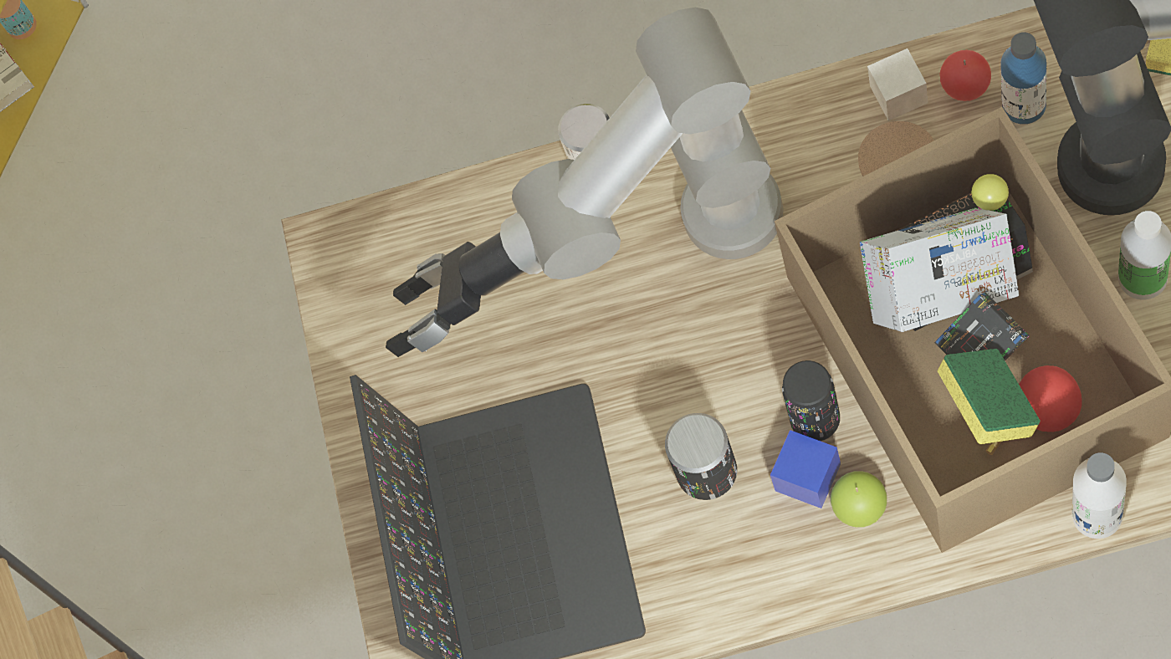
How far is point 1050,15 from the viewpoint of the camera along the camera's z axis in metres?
2.715

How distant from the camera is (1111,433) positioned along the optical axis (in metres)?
2.870

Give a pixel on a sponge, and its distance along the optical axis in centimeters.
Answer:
[988,395], 285.8 centimeters

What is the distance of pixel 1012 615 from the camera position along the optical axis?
12.655 ft

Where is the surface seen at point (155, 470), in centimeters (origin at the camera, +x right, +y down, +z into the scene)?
(-70.6, 23.1, 418.0)

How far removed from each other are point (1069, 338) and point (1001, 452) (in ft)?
0.541

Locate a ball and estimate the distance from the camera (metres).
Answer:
[989,192], 2.964 metres

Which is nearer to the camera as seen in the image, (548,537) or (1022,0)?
(548,537)

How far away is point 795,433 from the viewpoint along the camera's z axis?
2.997 metres

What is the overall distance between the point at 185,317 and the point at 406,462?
4.370 ft

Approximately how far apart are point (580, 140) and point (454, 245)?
231mm

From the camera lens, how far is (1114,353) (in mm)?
3001

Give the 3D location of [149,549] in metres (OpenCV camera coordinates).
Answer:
(-0.707, 0.357, 4.129)

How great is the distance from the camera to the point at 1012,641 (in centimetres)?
384.2

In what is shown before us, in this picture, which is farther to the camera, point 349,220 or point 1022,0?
point 1022,0

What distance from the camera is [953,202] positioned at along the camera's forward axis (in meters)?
3.028

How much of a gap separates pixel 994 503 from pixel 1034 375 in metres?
0.164

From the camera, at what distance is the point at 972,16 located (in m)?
4.246

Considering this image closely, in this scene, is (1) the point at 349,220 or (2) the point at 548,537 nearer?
(2) the point at 548,537
